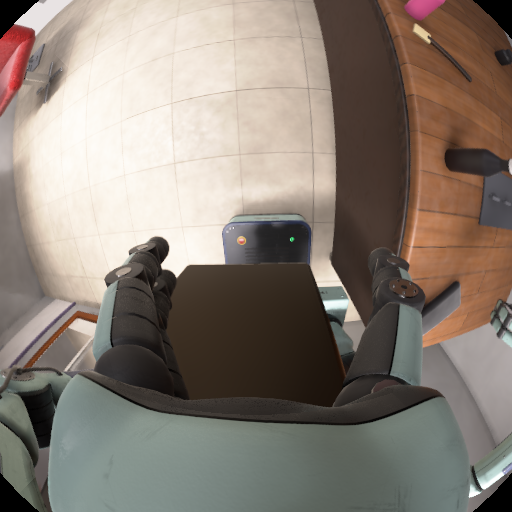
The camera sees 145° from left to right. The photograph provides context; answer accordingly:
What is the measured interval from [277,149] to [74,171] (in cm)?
180.6

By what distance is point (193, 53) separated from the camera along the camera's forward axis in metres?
0.841

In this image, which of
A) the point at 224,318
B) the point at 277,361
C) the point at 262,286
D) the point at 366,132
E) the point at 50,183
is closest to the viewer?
the point at 277,361

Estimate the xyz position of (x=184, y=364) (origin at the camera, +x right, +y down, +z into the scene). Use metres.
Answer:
(-0.093, 0.142, 0.227)

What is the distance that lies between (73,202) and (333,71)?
231.4 centimetres

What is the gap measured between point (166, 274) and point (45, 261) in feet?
10.366

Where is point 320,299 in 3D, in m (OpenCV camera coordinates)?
(0.118, 0.079, 0.351)

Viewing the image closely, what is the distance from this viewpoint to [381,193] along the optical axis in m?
0.581

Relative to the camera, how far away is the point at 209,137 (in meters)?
1.106

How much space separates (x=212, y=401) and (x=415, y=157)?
57.4cm

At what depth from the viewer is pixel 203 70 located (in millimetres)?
906

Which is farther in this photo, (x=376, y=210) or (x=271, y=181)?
(x=271, y=181)

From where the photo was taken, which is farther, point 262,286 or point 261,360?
point 262,286

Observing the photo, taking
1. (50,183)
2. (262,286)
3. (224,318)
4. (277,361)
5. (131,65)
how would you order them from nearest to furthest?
(277,361)
(224,318)
(262,286)
(131,65)
(50,183)

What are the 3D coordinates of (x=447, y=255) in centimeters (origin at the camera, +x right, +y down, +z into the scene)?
(57.9, -0.2, 41.7)

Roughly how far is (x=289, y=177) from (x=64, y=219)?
2.208 metres

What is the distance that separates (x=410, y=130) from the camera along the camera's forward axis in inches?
13.08

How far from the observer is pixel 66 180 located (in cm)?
124.0

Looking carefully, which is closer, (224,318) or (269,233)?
(224,318)

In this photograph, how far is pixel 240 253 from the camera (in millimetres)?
1120

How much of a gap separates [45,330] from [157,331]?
2794mm

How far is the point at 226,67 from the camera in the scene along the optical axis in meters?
0.896

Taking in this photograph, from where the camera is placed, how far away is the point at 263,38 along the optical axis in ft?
2.559
